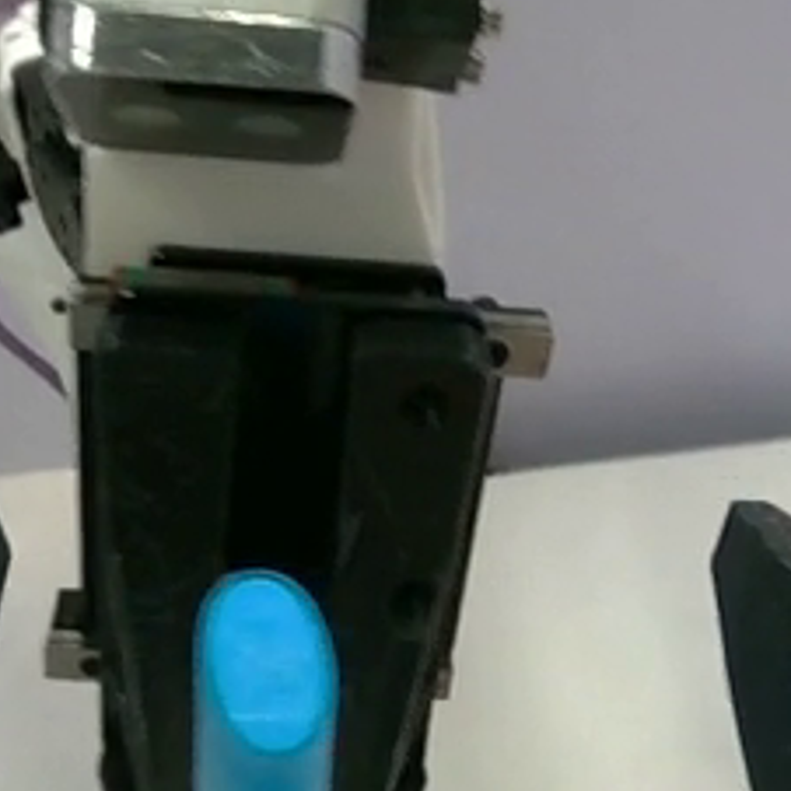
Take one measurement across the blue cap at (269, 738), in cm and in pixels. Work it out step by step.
Real span ~ 1.6 cm
Edges: (198, 736), (334, 740)
Span in pixels = sqrt((334 - 198)**2 + (740 - 736)**2) = 136 px
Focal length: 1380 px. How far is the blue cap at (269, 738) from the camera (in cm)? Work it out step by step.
Distance = focal length * real span / span in pixels = 1380 * 1.6 / 136 = 16.2 cm
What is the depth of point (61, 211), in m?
0.35
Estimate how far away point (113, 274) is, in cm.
22.1
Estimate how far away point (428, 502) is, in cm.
21.6
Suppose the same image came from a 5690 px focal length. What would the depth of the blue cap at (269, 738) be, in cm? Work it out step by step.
Distance = focal length * real span / span in pixels = 5690 * 1.6 / 136 = 66.9 cm
